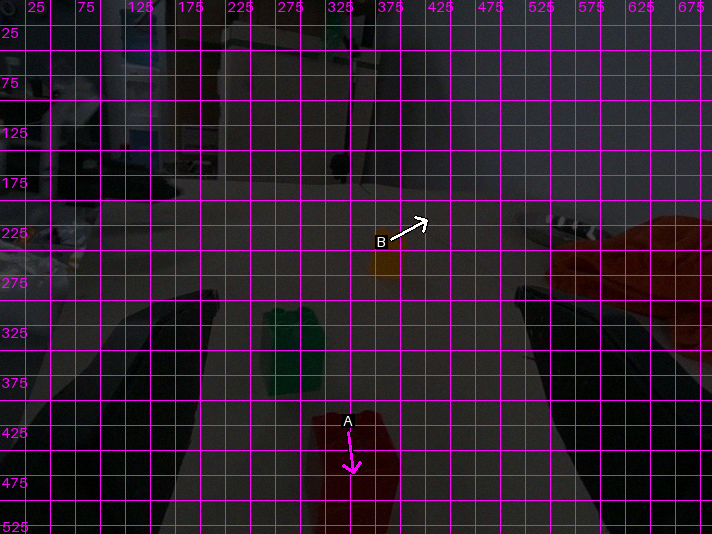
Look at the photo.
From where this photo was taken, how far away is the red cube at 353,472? 165 millimeters, roughly.
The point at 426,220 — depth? 651 millimeters.
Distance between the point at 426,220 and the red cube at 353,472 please ~520 millimeters
